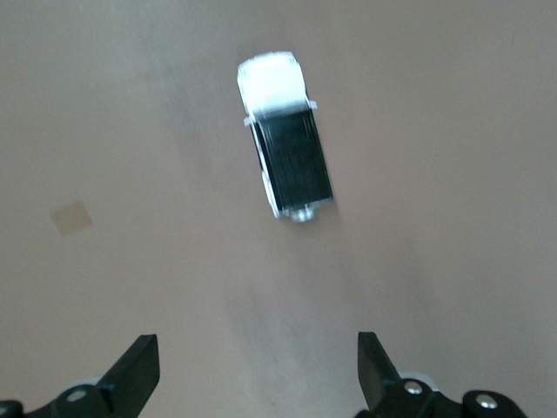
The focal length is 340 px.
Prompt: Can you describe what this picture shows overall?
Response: A small toy vehicle, white or silver at one end and black at the other, sits on a plain beige-grey surface. Two dark gripper fingers reach in from the bottom corners, and a faint tan square patch is visible on the left.

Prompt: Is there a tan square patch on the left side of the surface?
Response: Yes, there is a faint tan patch on the left.

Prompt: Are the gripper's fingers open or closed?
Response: Open, spread wide apart

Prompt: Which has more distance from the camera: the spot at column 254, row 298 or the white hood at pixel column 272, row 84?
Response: the spot at column 254, row 298

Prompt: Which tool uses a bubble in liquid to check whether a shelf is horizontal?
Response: A spirit level

